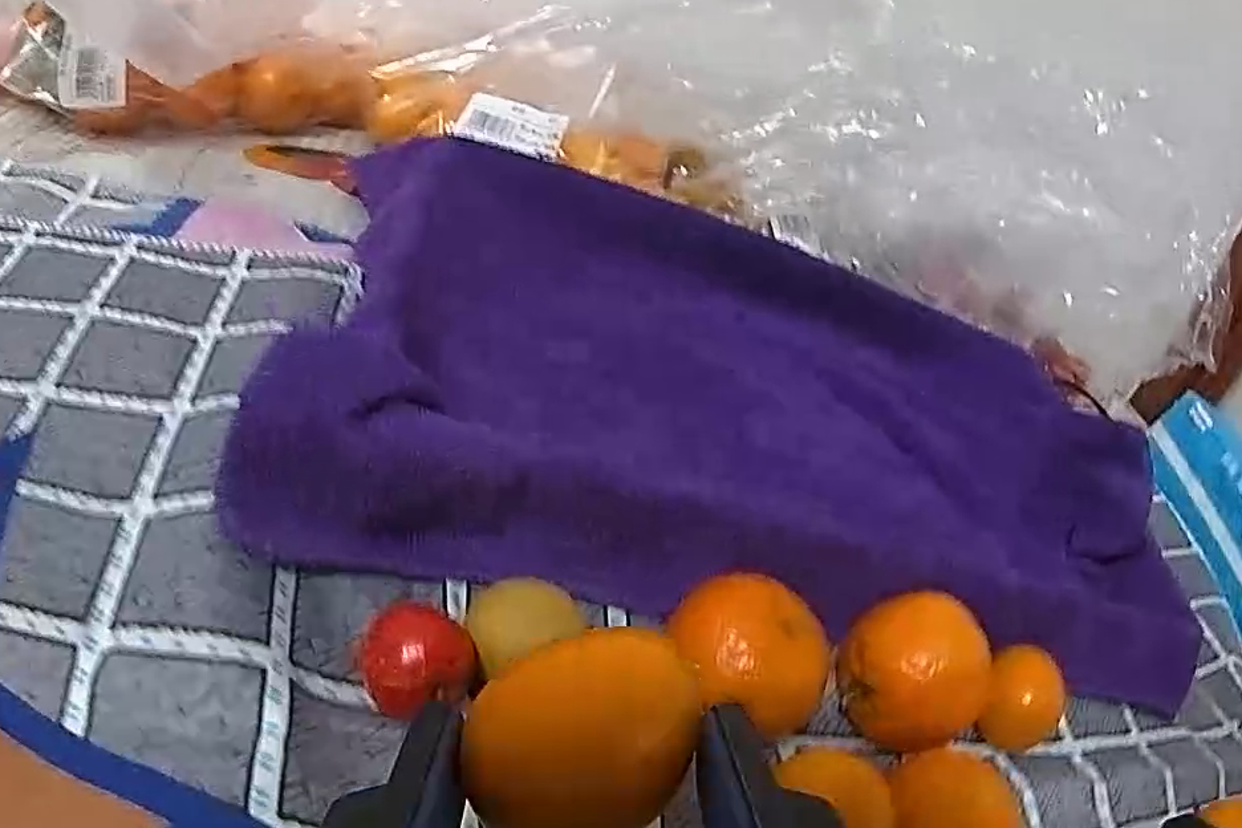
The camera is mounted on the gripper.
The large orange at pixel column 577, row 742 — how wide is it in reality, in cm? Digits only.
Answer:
3.7
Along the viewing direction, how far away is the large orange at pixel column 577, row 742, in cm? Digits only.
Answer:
10.5
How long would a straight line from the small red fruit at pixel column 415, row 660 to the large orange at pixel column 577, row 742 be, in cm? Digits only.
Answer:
6.2
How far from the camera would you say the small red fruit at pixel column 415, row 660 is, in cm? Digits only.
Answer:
15.8
